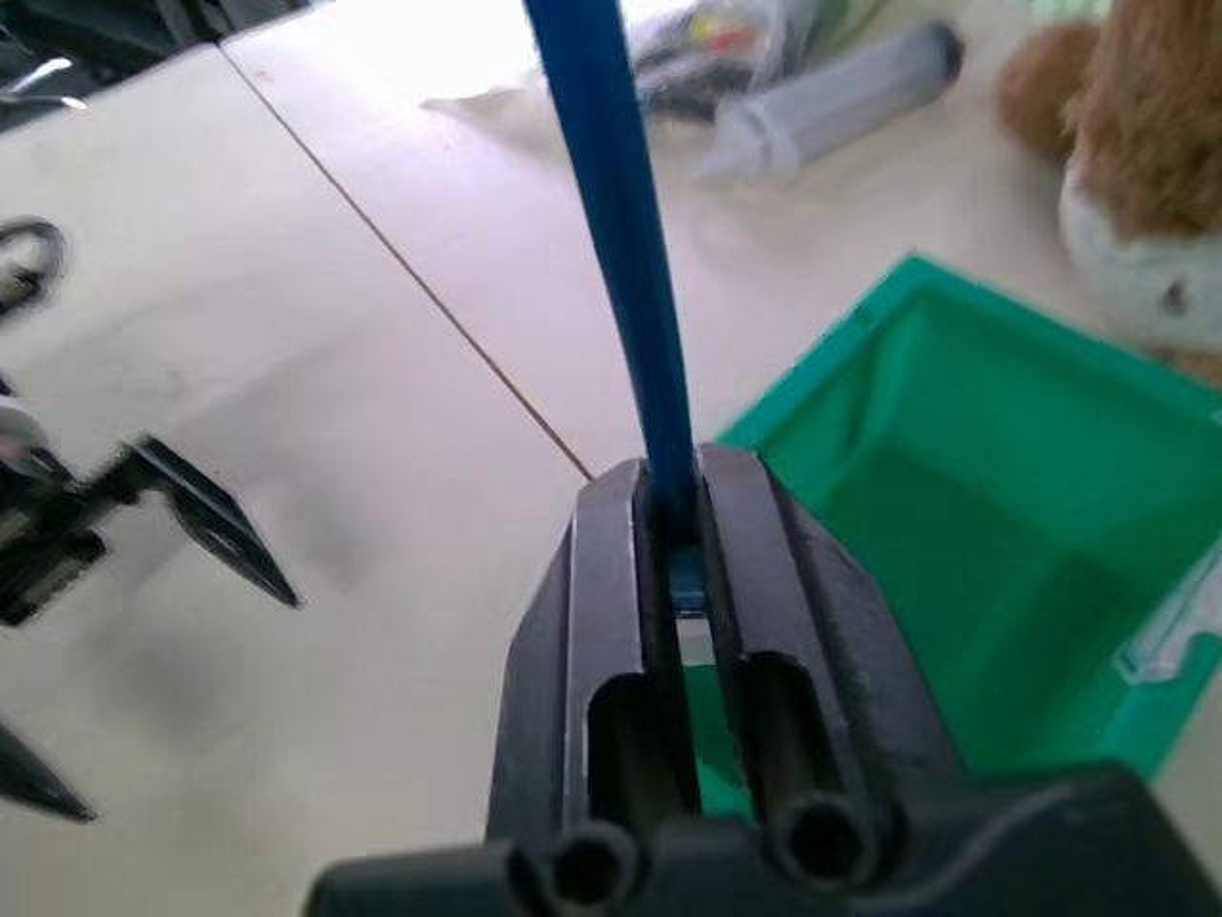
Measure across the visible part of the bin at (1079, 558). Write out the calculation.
True size: about 13.0 cm
Opposite edges: (874, 288), (1193, 708)
Size in the image = sqrt((1193 - 874)^2 + (708 - 288)^2) = 527 px
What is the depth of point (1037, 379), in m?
0.209
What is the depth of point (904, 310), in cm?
22.3
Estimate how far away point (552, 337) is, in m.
0.344
